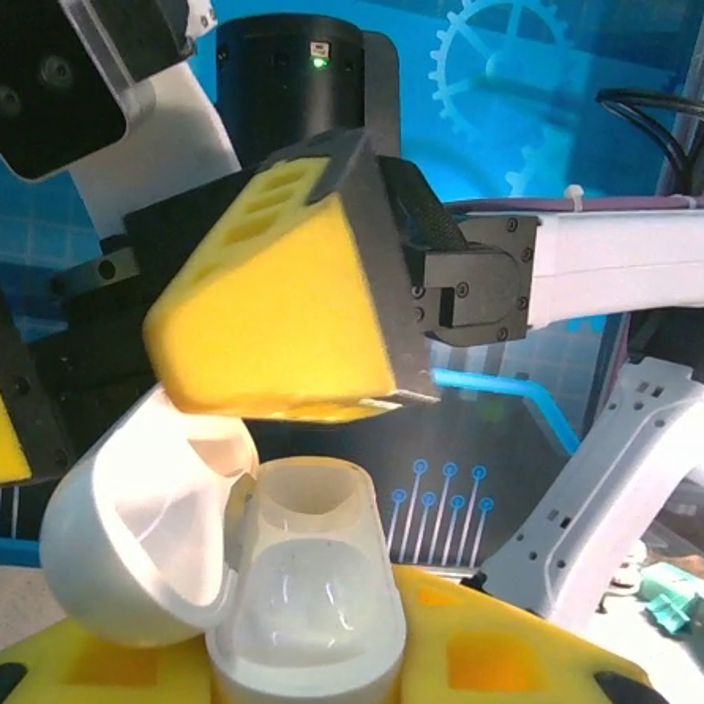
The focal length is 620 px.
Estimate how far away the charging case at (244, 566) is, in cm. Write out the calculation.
Real size ~ 4.0 cm
Edge pixels: (100, 440), (393, 698)
Size in pixels = sqrt((393 - 100)**2 + (698 - 440)**2) = 390 px
Distance from the camera = focal length * real size / size in pixels = 620 * 4.0 / 390 = 6.4 cm
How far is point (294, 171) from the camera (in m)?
0.119
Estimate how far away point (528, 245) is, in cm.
27.3
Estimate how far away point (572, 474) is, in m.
0.401
